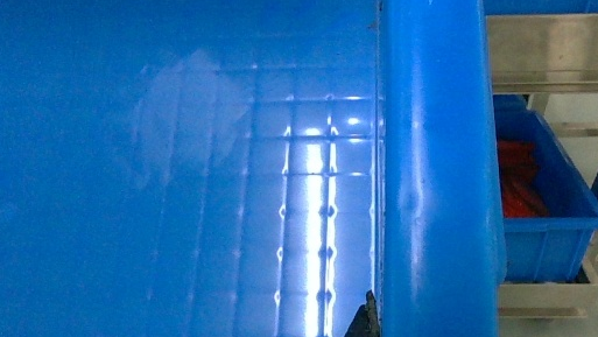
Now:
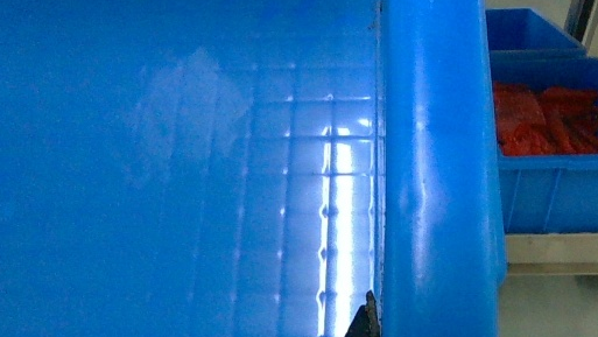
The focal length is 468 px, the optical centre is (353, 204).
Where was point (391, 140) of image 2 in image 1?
on the gripper
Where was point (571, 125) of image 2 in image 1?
[506, 176]
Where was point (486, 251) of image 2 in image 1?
on the gripper
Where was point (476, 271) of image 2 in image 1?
on the gripper
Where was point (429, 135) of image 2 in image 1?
moved
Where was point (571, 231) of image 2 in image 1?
hidden
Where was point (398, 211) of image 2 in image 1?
moved
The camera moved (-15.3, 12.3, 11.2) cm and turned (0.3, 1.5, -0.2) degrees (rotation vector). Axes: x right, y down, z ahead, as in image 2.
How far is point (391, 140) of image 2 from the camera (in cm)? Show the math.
Match in image 1: it moves with the camera, so can't triangulate
Depth by eye: about 7.6 cm
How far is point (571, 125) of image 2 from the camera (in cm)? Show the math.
Match in image 1: (506, 176)
Lens distortion: small
With the camera's turn undone = (506, 176) rotated by (-0.3, -1.5, 0.2) degrees = (493, 179)
Disparity in x = 493 - 571 = -78 px
Pixels from centre = 493 - 353 = 140 px
Depth = (focal length * move right - pixels from centre * move ahead) / disparity = (468 * (-15.3) - 140 * 11.2) / (-78) = (-7160.4 - 1568) / (-78) = -8728.4 / (-78) = 111.9 cm
